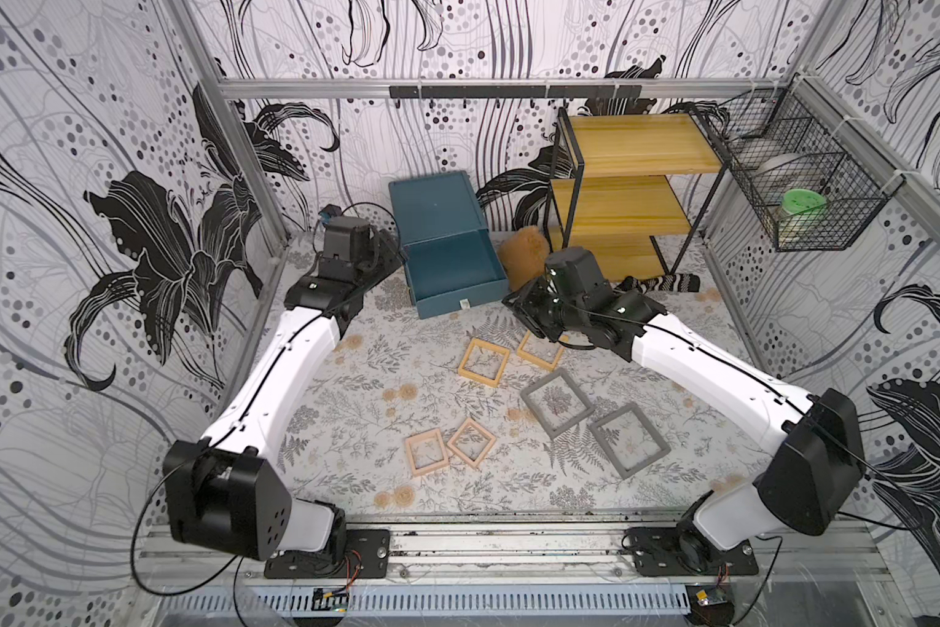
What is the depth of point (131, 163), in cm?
72.2
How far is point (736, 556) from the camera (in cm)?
74.5
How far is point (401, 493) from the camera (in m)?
0.819
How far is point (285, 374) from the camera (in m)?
0.480
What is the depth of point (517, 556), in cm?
75.5
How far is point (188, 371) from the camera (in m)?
0.885
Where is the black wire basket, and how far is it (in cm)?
(816, 181), 90.6 cm
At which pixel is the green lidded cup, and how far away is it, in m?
(802, 211), 0.732 m
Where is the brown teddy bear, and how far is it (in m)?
(529, 241), 1.037 m
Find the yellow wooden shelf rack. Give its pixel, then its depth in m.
(682, 146), 0.992 m
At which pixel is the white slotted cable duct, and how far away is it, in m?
(253, 599), 0.718 m
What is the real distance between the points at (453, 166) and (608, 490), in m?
0.789
